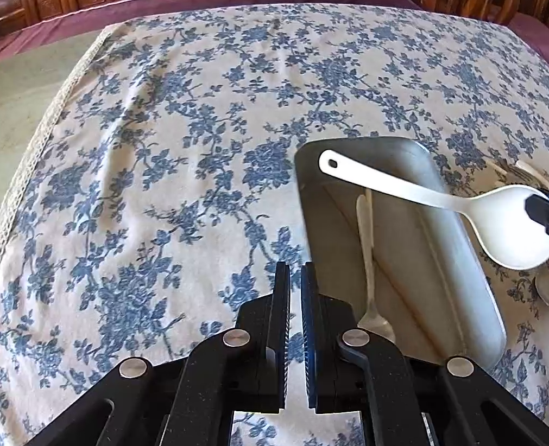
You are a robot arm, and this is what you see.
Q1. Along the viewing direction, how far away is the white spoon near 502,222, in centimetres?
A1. about 18.7 centimetres

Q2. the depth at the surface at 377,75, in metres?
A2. about 0.430 metres

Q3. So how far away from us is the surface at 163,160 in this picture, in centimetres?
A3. about 34.2 centimetres

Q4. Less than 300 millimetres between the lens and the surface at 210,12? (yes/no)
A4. no

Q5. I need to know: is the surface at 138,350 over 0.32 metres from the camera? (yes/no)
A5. no

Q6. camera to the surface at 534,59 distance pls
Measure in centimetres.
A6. about 51.2 centimetres

